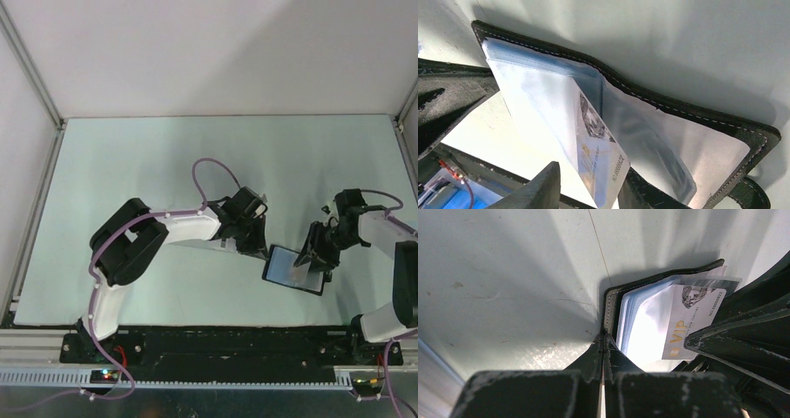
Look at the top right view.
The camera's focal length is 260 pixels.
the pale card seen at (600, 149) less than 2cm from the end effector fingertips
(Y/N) N
